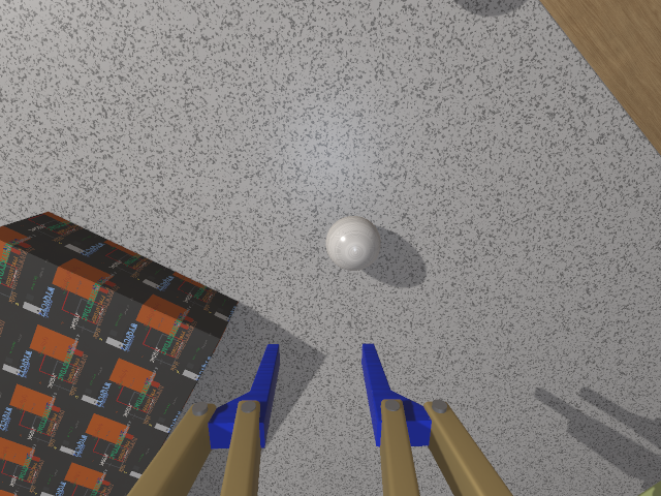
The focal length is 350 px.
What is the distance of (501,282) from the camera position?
1.031 feet

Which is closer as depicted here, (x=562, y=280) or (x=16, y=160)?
(x=16, y=160)

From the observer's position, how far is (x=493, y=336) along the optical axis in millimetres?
333

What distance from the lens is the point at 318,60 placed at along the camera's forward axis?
0.829 ft

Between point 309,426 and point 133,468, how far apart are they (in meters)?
0.158

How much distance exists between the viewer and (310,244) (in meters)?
0.298

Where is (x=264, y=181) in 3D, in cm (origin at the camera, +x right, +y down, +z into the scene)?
(-5.2, -5.3, 28.0)

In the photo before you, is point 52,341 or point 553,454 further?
point 553,454

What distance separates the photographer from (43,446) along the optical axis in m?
0.287

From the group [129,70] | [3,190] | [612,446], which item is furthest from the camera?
[612,446]

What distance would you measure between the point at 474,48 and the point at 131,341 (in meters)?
0.325

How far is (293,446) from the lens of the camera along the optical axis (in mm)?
372

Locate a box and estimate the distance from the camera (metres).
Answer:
(93, 358), 0.260 metres

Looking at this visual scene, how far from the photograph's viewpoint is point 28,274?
0.779 ft

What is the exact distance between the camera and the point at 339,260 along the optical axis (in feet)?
0.865

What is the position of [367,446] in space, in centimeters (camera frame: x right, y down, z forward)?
(3.9, 21.0, 37.4)

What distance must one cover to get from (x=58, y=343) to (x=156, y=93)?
0.195 metres

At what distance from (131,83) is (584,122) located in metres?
0.339

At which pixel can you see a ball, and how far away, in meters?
[353, 243], 0.255 meters
